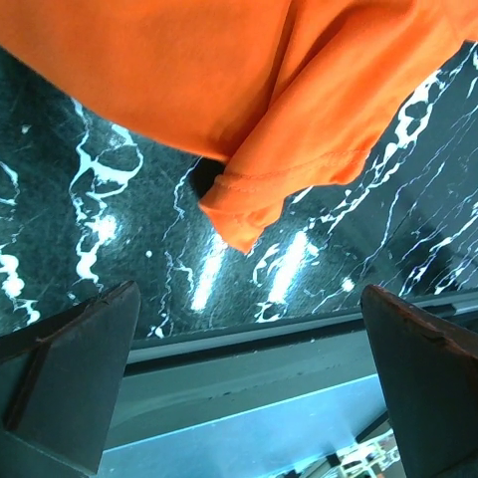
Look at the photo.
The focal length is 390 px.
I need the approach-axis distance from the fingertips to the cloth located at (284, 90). 6.6 cm
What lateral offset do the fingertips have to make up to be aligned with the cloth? right 1.3 cm
